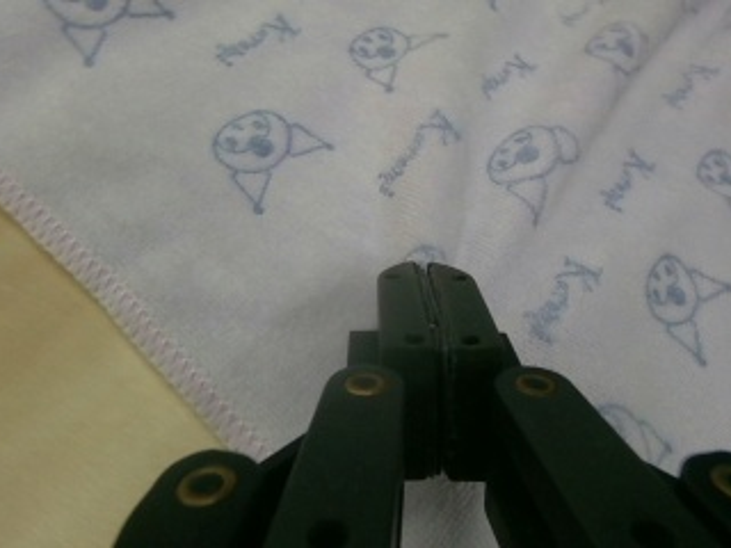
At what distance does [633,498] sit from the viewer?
5.1 cm

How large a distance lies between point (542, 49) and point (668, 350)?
0.119 m

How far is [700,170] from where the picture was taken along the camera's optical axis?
0.548ft

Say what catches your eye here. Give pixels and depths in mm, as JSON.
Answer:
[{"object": "towel", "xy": [325, 172], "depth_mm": 124}]

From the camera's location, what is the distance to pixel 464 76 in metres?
0.167

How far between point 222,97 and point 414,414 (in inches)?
3.86

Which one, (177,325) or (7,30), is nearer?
(177,325)

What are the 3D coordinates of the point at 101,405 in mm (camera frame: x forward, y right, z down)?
(110, -59, 29)

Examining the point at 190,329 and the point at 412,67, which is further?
the point at 412,67

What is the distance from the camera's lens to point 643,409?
105mm

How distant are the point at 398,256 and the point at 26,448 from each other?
8.9cm

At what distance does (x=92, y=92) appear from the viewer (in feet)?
0.394

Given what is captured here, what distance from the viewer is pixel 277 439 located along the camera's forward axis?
0.093 meters

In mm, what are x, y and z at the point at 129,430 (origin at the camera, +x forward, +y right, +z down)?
(106, -50, 33)

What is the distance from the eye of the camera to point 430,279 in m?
0.098

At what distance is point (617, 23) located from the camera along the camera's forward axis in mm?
186

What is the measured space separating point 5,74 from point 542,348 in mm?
138

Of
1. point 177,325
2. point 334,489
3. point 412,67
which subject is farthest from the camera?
point 412,67
